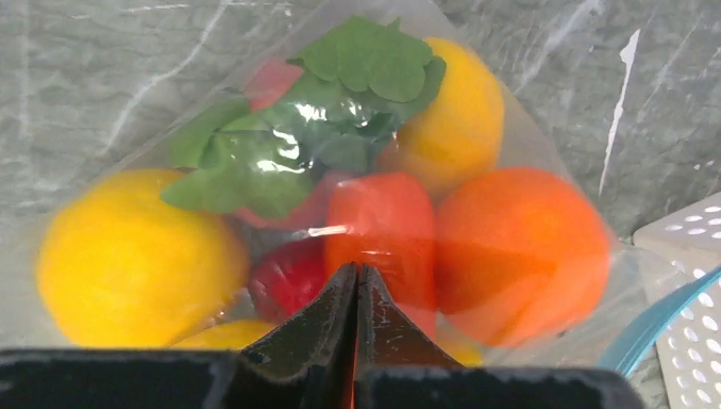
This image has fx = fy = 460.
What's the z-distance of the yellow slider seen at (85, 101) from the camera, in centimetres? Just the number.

yellow slider not visible

am i right that the spot at (106, 274) is further from camera than the spot at (713, 298)

nope

Point to a lemon, then give the depth in centimetres.

(135, 259), 16.4 cm

In this image, is the spot at (458, 84) over 40 cm away from the camera?

nope

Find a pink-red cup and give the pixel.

not in this picture

